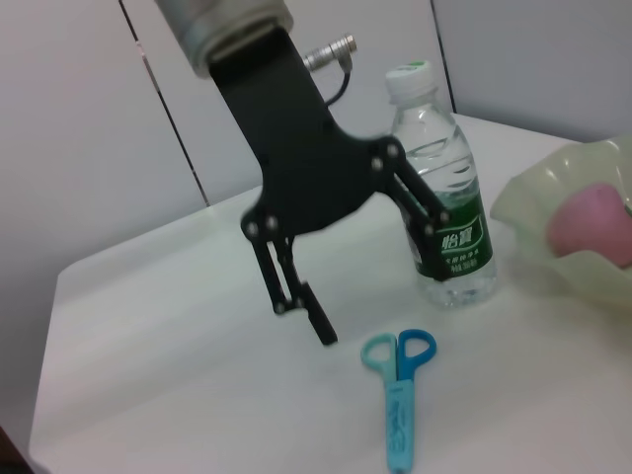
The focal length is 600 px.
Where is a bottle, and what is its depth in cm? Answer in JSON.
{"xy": [433, 140], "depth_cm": 40.5}
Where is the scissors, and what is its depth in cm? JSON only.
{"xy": [398, 369], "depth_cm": 40.6}
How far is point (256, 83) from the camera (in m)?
0.283
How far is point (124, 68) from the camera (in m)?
0.767
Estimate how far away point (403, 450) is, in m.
0.340
